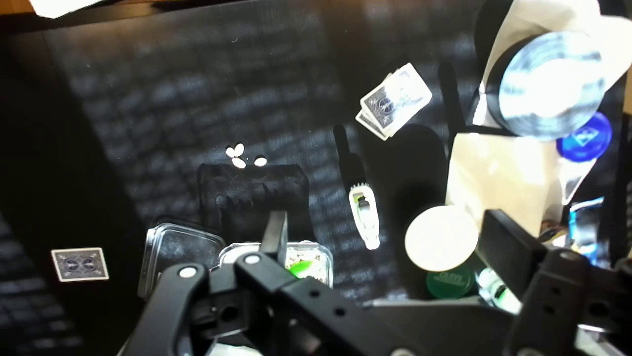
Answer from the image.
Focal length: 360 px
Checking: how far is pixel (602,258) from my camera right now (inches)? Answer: 25.6 inches.
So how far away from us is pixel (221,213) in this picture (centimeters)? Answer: 62.7 centimeters.
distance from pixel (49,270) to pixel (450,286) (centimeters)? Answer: 72.9 centimeters.
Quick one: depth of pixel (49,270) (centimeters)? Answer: 66.0 centimeters.
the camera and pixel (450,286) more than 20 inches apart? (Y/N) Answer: Y.
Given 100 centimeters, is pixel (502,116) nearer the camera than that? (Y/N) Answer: Y.
